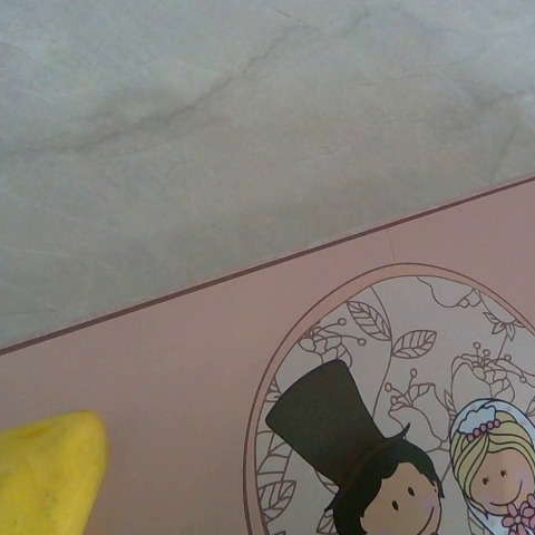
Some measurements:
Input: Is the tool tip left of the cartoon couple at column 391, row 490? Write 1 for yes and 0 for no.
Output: 1
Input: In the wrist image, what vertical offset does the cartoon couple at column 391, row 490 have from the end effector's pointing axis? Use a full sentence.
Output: In the eye-in-hand camera, the up/down gap between the gripper's aim and the cartoon couple at column 391, row 490 is 3.5 centimetres down.
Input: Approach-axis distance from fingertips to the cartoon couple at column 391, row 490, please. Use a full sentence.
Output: To be level with the cartoon couple at column 391, row 490, the gripper must still advance 1.3 centimetres.
